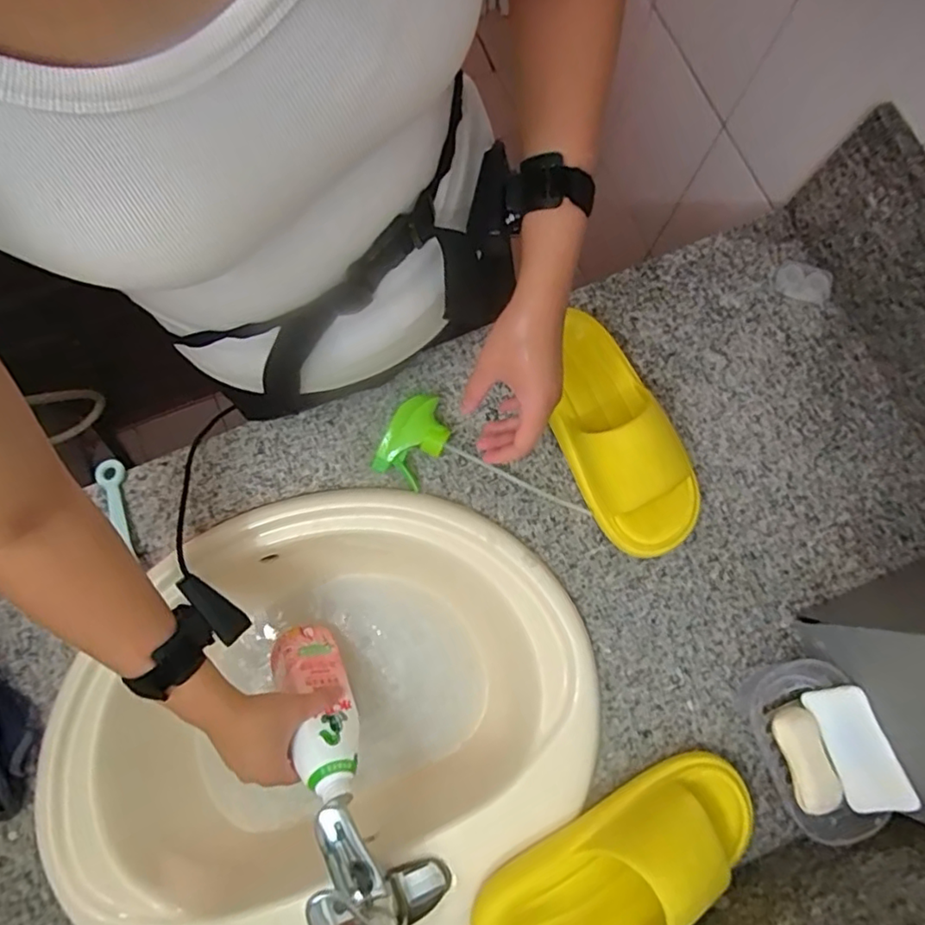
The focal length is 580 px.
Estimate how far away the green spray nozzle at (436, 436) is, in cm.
60.3
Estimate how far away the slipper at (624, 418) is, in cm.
58.9
